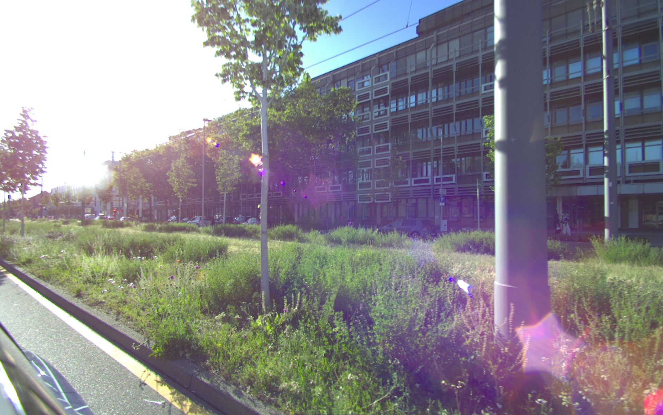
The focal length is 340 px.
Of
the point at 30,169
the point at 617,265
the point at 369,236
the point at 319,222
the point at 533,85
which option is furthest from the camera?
the point at 319,222

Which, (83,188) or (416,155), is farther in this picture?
(83,188)

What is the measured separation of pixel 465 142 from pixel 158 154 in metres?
55.3

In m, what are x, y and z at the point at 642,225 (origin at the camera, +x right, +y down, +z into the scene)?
(25.48, 1.48, 27.73)

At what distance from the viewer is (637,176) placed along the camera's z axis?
26.7m

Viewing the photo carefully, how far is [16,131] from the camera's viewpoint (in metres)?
16.3

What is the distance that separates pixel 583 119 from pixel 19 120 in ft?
127

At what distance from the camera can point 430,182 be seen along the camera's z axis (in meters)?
36.0

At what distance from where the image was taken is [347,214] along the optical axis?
44761 mm

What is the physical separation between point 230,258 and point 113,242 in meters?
5.11

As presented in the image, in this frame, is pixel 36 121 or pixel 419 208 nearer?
pixel 36 121

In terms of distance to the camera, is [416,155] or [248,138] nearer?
[248,138]

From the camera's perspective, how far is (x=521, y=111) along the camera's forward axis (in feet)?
8.17

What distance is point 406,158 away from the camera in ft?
127

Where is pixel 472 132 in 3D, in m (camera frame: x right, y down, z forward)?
(14.54, -7.09, 34.19)

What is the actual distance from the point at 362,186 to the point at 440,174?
9961 millimetres

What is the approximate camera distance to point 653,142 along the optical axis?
27209 millimetres

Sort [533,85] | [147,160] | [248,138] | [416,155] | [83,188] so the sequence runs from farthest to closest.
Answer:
[147,160] → [83,188] → [416,155] → [248,138] → [533,85]

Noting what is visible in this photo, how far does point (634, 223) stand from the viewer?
27.9 meters

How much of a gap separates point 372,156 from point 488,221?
1469 cm

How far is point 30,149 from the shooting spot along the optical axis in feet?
55.5

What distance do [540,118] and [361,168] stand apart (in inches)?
1577

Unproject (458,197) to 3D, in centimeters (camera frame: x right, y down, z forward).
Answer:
(1518, -100, 3974)
